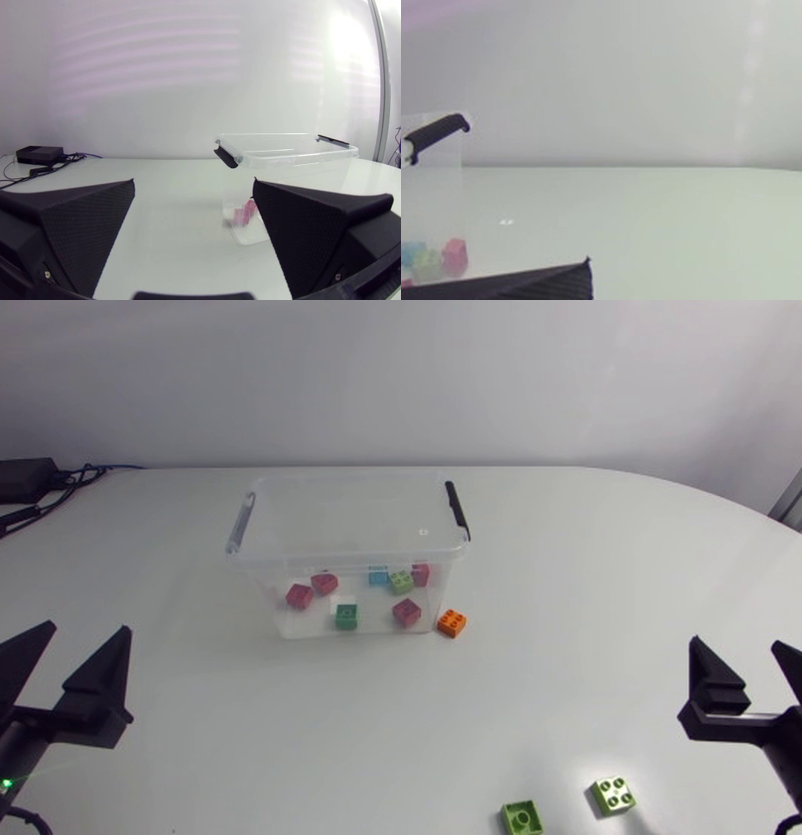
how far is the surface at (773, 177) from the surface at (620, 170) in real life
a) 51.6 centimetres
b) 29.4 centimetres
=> b)
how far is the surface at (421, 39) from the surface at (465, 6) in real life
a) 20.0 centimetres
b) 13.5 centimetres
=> b)
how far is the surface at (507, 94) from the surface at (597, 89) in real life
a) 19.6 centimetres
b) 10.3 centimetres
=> a)
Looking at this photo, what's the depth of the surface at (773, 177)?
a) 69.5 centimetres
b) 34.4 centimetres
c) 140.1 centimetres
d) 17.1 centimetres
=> a)
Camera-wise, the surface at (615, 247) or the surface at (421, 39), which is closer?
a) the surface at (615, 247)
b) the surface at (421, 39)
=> a)
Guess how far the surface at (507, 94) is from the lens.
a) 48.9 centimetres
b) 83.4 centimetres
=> b)
